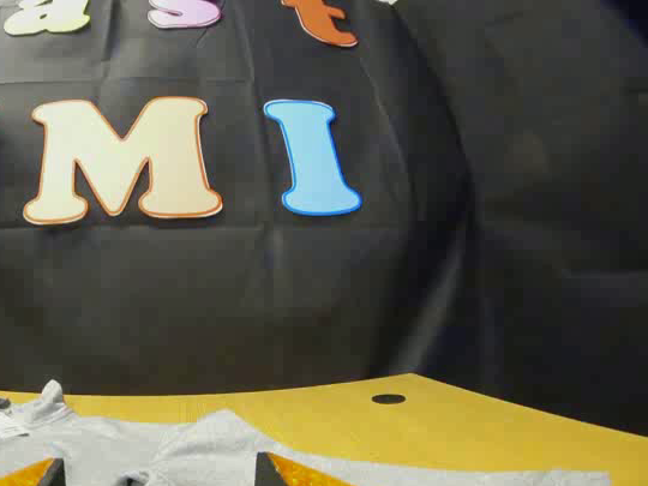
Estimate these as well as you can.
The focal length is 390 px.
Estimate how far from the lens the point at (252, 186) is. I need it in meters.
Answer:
0.767 m.
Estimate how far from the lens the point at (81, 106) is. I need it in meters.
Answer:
0.634 m.
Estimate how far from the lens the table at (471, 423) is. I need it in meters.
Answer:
0.416 m.
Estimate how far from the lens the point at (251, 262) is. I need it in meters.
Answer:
0.714 m.
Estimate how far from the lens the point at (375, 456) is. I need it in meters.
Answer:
0.336 m.
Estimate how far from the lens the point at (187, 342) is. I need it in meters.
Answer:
0.630 m.
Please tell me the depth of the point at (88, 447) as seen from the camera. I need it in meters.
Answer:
0.277 m.
